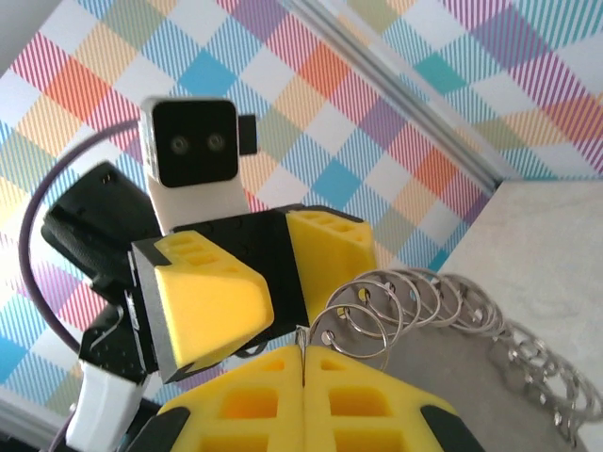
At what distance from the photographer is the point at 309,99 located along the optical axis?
79.4cm

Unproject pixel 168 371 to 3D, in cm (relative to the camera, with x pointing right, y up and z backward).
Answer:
(-4.6, -5.1, -13.0)

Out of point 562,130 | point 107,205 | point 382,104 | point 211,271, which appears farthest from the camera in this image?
point 382,104

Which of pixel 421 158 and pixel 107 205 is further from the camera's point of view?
pixel 421 158

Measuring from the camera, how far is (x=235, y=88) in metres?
0.76

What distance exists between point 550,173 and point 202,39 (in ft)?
2.45

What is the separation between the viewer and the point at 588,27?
44.3 cm

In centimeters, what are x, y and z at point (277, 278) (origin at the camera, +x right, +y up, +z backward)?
(-1.1, -2.8, -20.1)

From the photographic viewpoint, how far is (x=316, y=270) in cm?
17.2

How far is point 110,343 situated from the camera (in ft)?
0.91

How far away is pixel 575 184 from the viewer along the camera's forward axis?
26.12 inches

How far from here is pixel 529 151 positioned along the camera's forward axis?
28.31 inches

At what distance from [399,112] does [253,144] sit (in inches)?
28.24

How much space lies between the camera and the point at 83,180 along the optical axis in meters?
0.23

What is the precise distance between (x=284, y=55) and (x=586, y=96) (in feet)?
1.76

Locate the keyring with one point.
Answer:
(443, 301)

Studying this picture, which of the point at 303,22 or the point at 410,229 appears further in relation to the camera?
the point at 410,229

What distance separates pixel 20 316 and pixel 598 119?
42.16 inches
